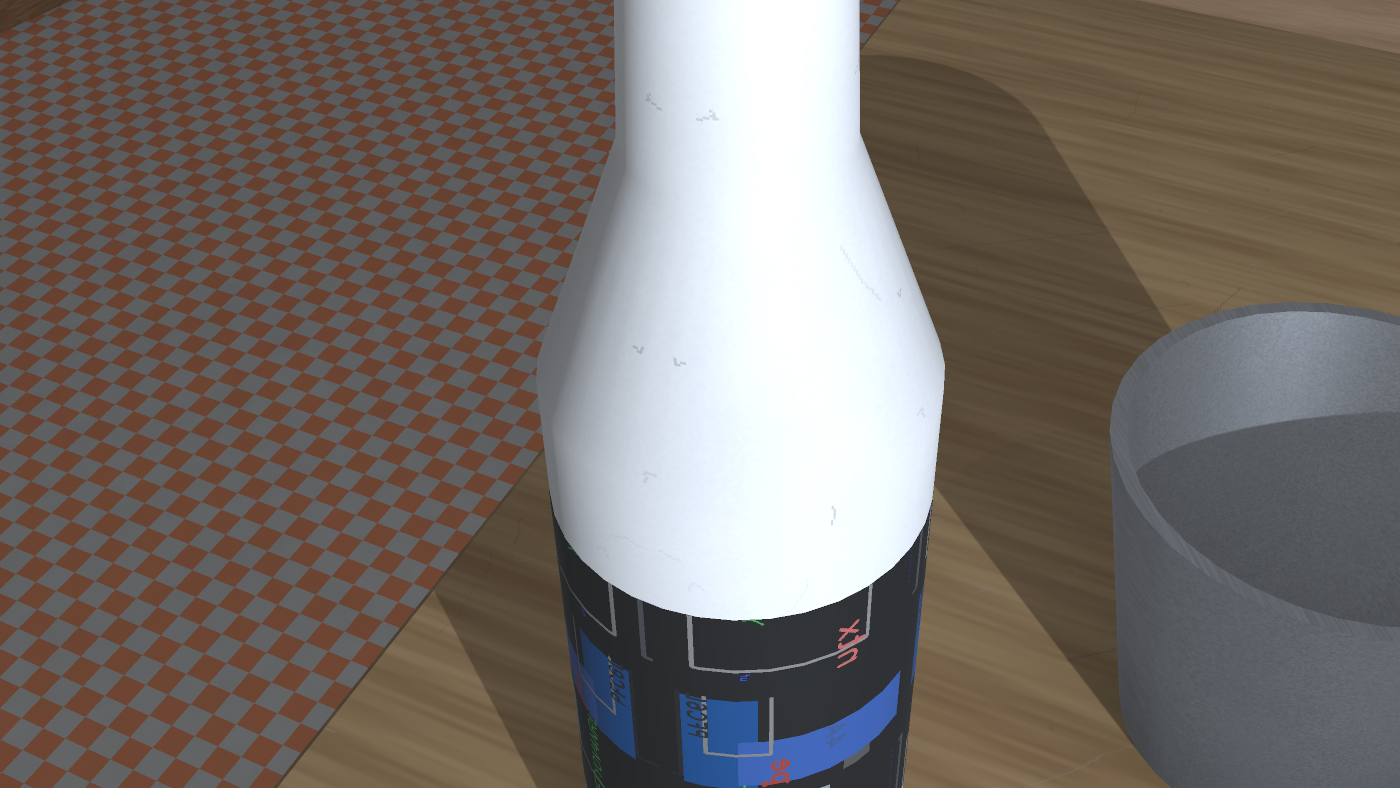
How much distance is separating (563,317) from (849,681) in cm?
7.3

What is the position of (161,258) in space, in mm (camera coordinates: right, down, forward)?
(-658, -165, 1990)

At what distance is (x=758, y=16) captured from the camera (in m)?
0.185

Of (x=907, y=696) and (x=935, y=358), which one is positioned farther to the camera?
(x=907, y=696)

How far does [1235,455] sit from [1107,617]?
0.051m

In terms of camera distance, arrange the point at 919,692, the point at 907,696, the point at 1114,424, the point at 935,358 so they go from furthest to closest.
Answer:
the point at 919,692
the point at 1114,424
the point at 907,696
the point at 935,358

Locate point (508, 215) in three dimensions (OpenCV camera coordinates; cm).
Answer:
(-24.0, -22.3, 203.8)

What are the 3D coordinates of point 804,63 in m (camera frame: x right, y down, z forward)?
(0.012, -0.039, 0.191)

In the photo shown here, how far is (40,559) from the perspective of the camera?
1629 mm

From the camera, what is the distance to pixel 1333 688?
0.944ft

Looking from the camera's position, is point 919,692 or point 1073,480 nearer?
point 919,692

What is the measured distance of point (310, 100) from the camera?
224.6cm

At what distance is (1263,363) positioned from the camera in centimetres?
34.2

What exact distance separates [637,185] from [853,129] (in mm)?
28

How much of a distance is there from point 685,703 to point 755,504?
46mm

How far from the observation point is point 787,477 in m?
0.217

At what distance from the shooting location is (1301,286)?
18.37 inches

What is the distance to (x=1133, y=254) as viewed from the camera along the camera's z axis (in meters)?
0.479

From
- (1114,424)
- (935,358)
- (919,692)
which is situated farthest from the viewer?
(919,692)

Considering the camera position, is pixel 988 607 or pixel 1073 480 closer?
pixel 988 607

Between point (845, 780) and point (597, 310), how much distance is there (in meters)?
0.098

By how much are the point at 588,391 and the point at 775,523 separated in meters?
0.031

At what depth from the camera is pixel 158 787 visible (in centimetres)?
142.8
